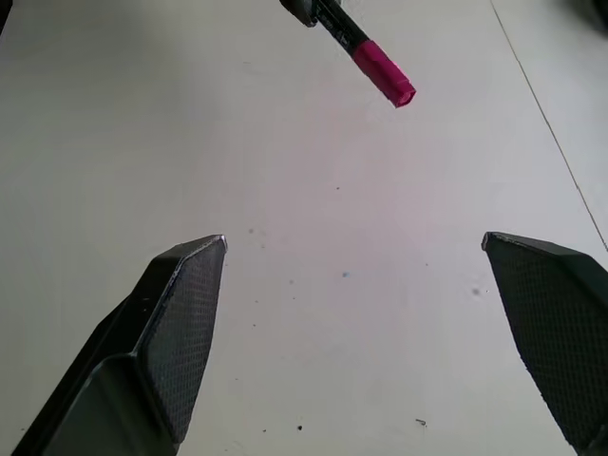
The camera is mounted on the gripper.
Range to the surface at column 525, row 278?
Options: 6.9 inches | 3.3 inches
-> 3.3 inches
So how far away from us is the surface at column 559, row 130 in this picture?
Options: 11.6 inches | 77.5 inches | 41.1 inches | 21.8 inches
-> 11.6 inches
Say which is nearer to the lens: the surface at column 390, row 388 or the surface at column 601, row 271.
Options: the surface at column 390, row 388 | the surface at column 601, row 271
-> the surface at column 601, row 271
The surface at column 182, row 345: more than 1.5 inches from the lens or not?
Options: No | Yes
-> Yes
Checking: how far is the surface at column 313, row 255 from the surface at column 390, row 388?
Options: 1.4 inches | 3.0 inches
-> 3.0 inches
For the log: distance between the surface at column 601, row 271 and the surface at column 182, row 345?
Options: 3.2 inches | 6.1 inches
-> 3.2 inches
